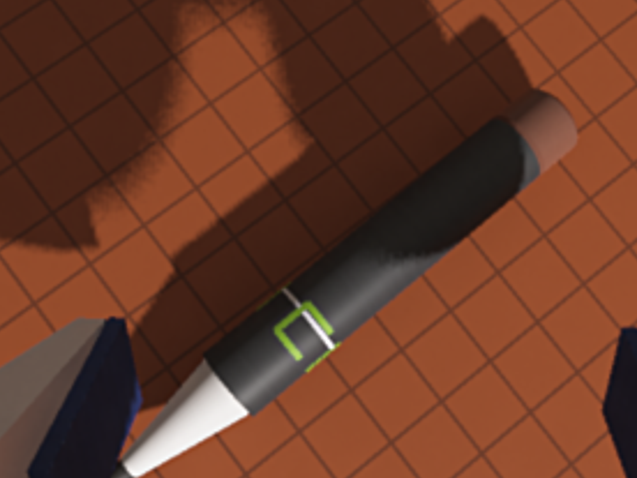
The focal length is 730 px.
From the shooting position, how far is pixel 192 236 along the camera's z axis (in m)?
0.13

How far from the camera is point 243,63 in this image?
5.31 inches

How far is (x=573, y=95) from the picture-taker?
135 mm

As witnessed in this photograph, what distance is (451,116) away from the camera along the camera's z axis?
13.4cm

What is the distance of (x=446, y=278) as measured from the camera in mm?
129

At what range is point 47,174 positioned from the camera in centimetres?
13.1
